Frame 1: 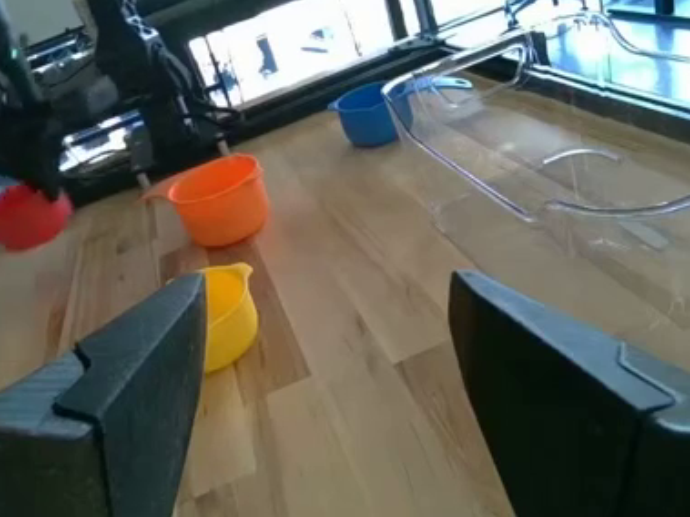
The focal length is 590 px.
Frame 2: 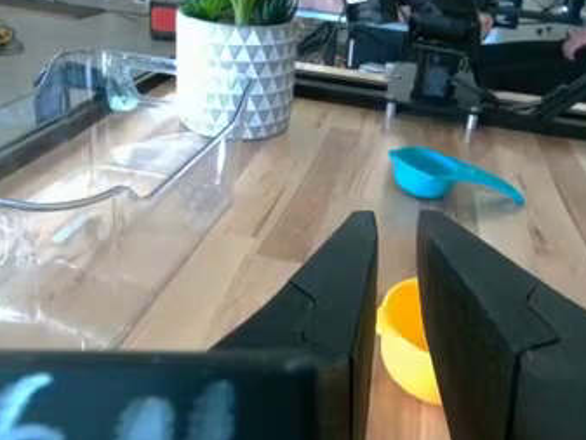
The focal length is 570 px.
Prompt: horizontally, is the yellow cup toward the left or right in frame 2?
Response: Right.

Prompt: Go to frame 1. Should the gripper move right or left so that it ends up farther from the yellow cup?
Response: Right.

